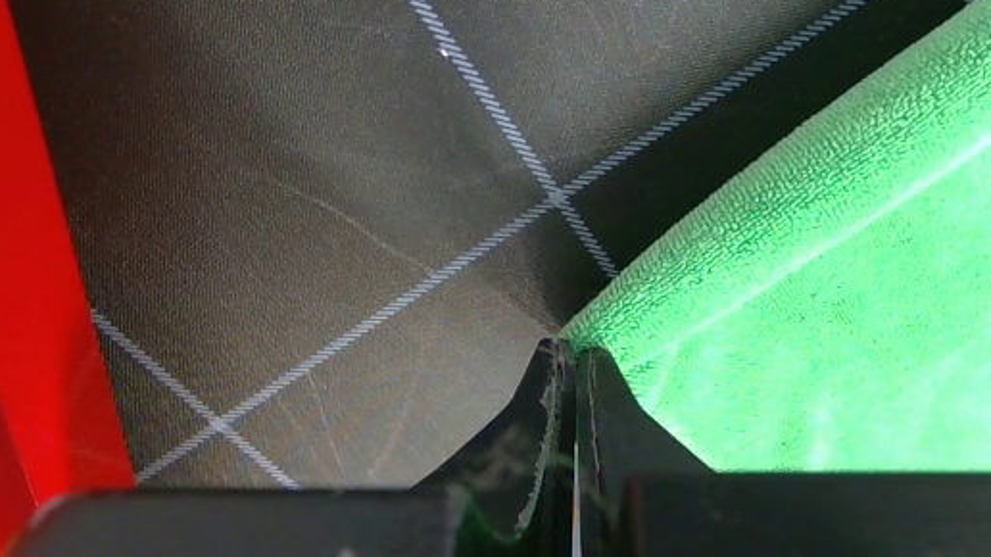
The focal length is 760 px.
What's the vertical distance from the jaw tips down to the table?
approximately 1.6 inches
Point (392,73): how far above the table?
approximately 0.0 inches
